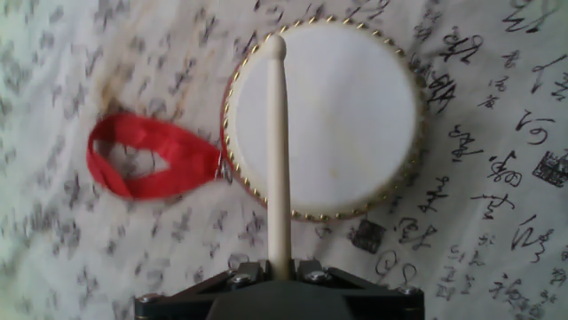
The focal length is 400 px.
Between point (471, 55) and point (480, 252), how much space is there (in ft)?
0.686

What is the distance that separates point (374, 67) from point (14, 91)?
0.388 metres

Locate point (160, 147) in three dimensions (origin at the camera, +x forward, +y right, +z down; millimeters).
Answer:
(433, -137, -10)

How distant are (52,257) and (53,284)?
3.0cm

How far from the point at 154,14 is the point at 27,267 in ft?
1.018

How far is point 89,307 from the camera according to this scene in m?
0.442

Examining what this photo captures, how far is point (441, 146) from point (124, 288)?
376mm

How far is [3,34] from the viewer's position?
439mm

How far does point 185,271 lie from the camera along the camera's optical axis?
0.439m

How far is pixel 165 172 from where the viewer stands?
43.3 centimetres

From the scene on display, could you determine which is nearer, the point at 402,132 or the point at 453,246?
the point at 402,132

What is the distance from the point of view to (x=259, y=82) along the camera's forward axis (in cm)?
31.8

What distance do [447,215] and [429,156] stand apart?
2.61 inches

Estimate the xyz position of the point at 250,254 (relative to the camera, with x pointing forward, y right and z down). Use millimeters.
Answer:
(437, -39, 107)

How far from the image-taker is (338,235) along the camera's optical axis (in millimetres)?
434

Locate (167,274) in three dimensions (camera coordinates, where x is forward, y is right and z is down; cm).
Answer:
(44.0, -13.1, 12.9)

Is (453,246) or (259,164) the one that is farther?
(453,246)

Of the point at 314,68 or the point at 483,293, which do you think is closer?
the point at 314,68

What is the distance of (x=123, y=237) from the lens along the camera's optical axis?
441 mm

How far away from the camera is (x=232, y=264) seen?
1.435ft

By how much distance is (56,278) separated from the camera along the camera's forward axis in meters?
0.443
